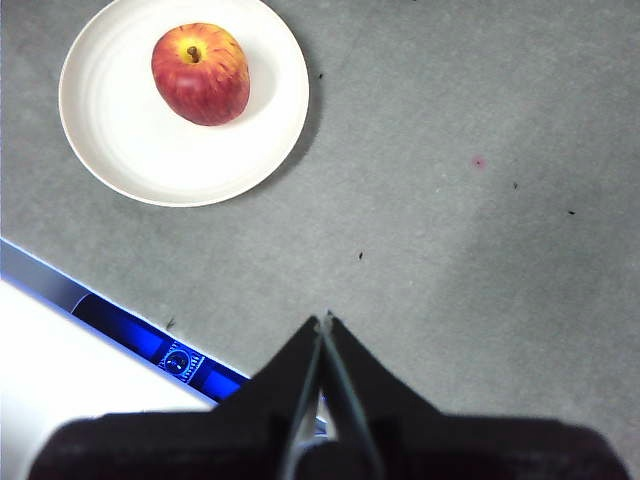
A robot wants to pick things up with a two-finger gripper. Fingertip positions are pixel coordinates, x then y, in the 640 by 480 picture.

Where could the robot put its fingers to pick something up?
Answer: [[149, 99], [258, 58]]

